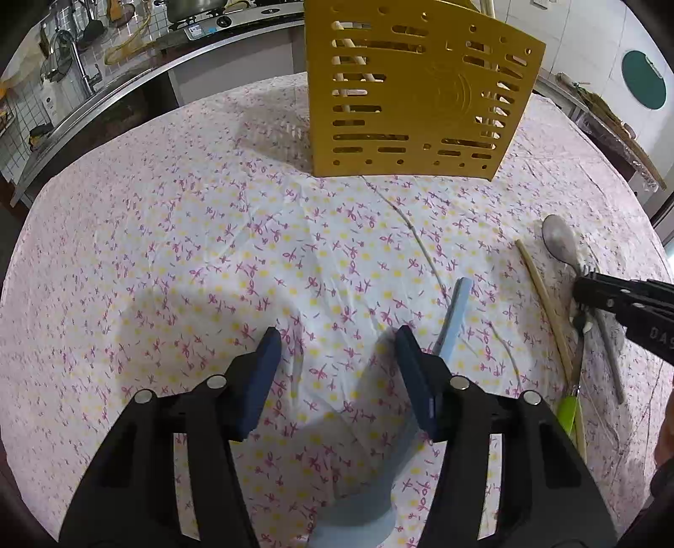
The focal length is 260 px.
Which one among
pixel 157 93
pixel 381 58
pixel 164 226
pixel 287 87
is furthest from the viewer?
pixel 157 93

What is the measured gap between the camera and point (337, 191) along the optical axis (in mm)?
165

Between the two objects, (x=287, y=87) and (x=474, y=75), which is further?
(x=287, y=87)

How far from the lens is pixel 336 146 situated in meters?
0.155

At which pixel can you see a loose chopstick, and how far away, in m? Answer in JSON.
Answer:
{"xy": [550, 309], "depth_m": 0.126}

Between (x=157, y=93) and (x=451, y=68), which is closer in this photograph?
(x=451, y=68)

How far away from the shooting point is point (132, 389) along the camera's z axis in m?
0.099

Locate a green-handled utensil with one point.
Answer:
(567,411)

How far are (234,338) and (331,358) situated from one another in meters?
0.049

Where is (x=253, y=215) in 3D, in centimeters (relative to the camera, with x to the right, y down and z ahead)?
(-5.2, -3.4, 15.5)

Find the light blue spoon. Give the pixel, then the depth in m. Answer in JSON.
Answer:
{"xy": [457, 312], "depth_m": 0.126}

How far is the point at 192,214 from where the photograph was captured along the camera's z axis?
15.5cm

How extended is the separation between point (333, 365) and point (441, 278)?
7.5 centimetres

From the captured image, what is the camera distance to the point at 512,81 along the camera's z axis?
0.105 m

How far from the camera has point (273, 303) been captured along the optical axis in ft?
0.421

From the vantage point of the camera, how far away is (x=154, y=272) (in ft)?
0.439

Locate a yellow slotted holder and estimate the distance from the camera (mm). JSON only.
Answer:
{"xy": [421, 97], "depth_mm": 125}

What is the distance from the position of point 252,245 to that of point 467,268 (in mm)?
127

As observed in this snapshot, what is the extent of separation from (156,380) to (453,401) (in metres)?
0.139

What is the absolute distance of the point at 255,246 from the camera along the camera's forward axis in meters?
0.144

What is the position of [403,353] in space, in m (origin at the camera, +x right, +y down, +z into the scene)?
(0.028, 0.036, 0.104)
